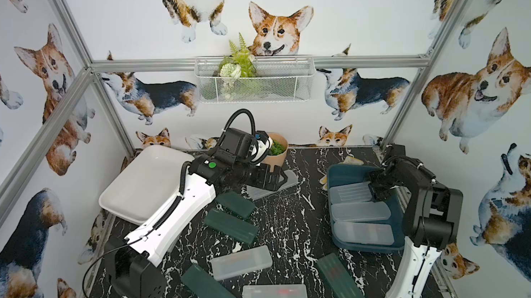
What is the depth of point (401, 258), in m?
0.652
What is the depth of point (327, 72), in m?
1.007
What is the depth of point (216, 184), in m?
0.542
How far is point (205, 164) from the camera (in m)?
0.556
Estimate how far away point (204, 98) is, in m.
0.923
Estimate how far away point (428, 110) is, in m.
0.995
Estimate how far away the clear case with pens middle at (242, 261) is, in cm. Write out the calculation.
Endpoints: (212, 269), (271, 253)
True size: about 20.0 cm
Size in pixels = sqrt((271 - 212)^2 + (269 - 253)^2) = 61 px
Focal length: about 270 px
Depth = focal length * true size / size in pixels = 270 * 20.0 / 61 = 88.5 cm
